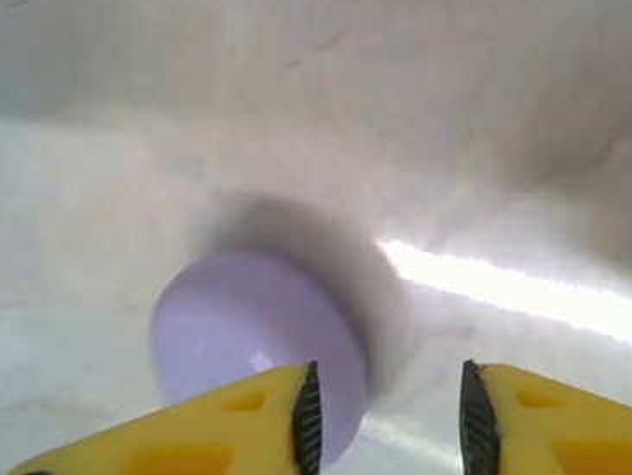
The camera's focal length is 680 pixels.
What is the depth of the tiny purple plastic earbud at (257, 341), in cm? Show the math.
Physical size ~ 4.6 cm
Edge pixels: (157, 301), (368, 387)
Size in pixels = sqrt((368 - 157)**2 + (387 - 301)**2) = 228 px
Depth = focal length * physical size / size in pixels = 680 * 4.6 / 228 = 13.7 cm
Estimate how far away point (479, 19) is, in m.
0.104
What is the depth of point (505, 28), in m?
0.102
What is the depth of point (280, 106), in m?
0.129
